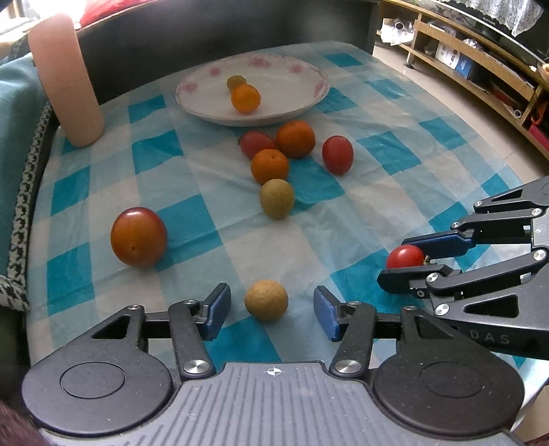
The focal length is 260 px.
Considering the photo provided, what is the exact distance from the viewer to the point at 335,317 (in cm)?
10.8

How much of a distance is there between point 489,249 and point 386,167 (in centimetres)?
13.5

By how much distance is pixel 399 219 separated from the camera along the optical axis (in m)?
0.198

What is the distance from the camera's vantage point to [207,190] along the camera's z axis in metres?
0.216

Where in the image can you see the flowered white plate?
[309,100]

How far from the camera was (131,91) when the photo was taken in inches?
12.90

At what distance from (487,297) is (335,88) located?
328 mm

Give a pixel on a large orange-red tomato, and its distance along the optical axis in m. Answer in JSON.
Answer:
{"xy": [138, 237], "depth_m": 0.153}

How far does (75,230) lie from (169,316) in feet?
0.584

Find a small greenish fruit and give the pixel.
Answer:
(236,81)

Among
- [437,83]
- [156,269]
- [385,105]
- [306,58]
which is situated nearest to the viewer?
[156,269]

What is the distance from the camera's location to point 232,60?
1.013 ft

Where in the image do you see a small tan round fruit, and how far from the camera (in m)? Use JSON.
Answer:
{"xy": [266, 299], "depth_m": 0.145}

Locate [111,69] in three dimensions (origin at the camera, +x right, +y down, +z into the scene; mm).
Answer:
(-252, -253, 279)

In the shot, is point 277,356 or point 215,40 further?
point 215,40

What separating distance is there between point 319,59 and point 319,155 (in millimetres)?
263

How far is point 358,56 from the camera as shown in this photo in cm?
38.5

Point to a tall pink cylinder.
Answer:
(65, 79)

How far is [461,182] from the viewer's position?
22.3cm

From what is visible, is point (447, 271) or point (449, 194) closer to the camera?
point (447, 271)

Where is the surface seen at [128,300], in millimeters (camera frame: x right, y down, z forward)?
(-105, 50, 161)

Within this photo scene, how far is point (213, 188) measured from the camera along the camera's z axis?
0.217 m
